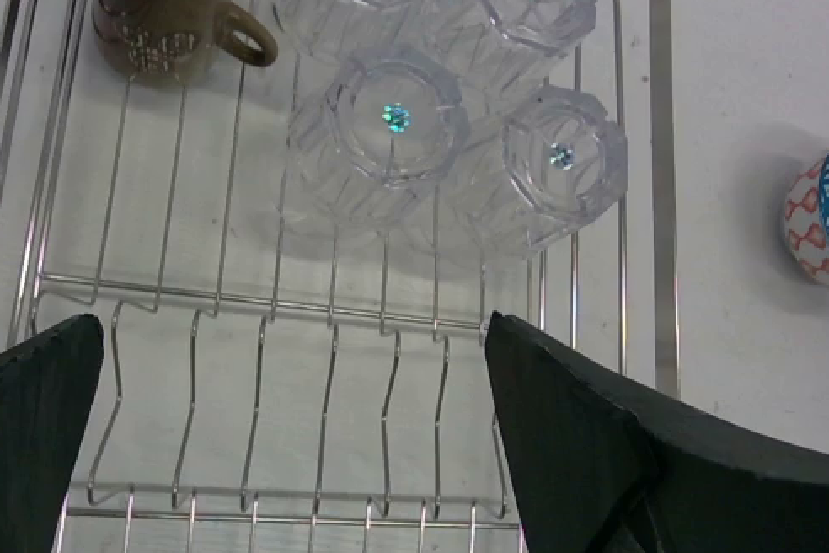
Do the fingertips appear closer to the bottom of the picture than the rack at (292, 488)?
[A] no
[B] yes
A
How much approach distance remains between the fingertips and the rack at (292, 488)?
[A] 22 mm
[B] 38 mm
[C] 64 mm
C
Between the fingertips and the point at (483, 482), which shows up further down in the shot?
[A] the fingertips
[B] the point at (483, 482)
B
